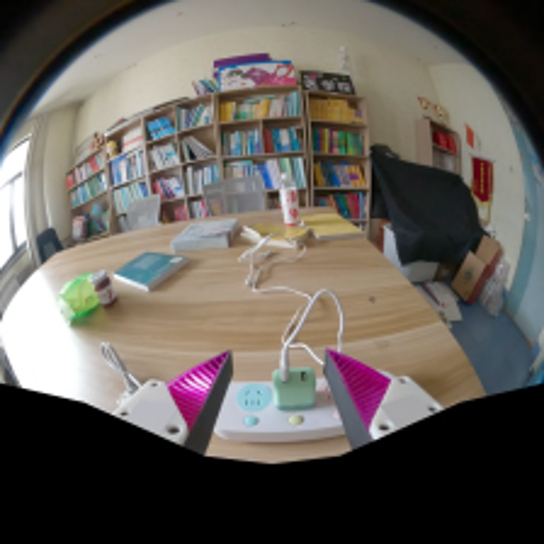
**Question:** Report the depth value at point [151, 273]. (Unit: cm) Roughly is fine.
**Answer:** 54 centimeters

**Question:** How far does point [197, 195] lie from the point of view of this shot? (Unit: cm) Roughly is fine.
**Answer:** 194 centimeters

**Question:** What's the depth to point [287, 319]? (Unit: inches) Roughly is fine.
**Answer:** 15 inches

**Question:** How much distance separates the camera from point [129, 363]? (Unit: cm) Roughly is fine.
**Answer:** 29 centimeters

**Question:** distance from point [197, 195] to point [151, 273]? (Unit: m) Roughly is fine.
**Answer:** 1.65 meters

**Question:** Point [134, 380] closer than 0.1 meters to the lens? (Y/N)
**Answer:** N

